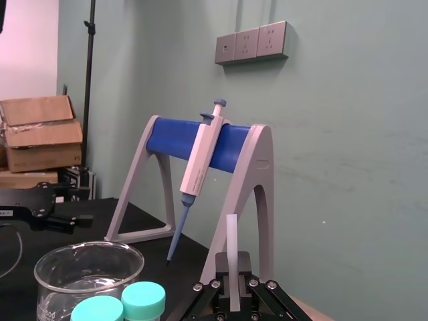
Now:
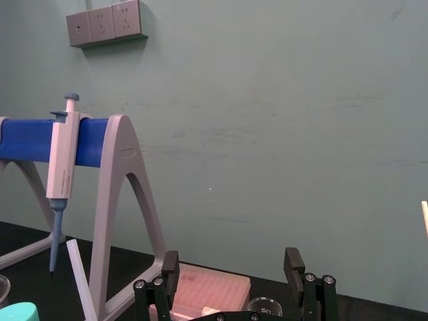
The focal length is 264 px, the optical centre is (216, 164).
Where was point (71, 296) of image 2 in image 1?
[176, 289]
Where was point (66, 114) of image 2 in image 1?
[213, 117]
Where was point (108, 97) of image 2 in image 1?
[237, 112]
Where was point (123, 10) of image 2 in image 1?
[269, 31]
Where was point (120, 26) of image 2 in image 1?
[263, 46]
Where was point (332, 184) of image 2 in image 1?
out of view
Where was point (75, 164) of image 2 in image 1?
[209, 165]
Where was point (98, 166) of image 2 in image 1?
[231, 171]
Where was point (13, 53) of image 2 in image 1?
[168, 68]
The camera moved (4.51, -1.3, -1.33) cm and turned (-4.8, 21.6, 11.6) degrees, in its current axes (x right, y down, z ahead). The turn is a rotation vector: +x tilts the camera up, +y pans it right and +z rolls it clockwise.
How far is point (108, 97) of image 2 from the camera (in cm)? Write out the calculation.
Match in image 1: (237, 112)
Lens distortion: small
With the camera's turn undone = (237, 112) rotated by (4.8, -21.6, -11.6) degrees = (121, 92)
Shift in x = 121 − 108 = 13 px
Pixels from centre = 121 − 216 = -95 px
Depth = (focal length × move right − pixels from centre × move ahead) / shift = (264 × 4.51 − (-95) × (-1.33)) / 13 = (1190.64 − 126.35) / 13 = 1064.29 / 13 = 81.9 cm
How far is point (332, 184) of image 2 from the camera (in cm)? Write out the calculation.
Match in image 1: out of view, so can't triangulate
Depth ≈ 62.4 cm
